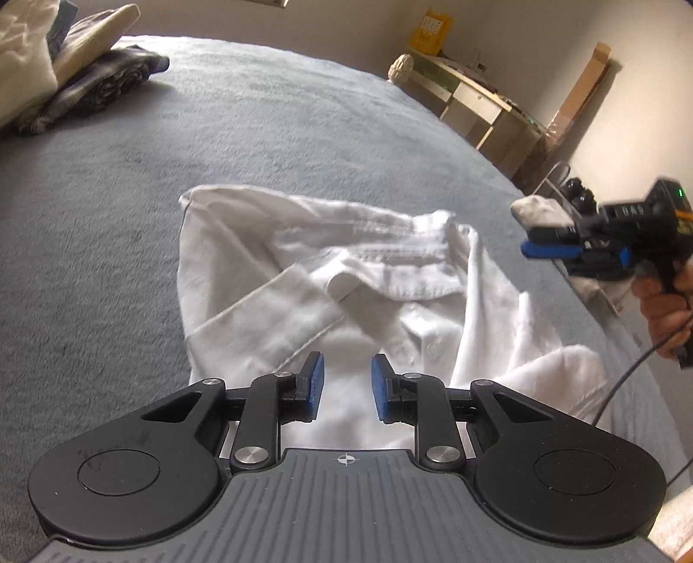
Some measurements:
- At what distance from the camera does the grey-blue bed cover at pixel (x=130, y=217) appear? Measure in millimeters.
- 196mm
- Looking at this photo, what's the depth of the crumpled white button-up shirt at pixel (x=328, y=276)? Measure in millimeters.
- 218mm
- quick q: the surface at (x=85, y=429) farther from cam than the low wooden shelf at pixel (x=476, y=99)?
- no
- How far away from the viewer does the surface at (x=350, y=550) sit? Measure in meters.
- 0.035m
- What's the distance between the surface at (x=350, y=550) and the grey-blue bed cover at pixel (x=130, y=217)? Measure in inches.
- 9.6in
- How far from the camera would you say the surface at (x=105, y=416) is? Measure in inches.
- 4.6in
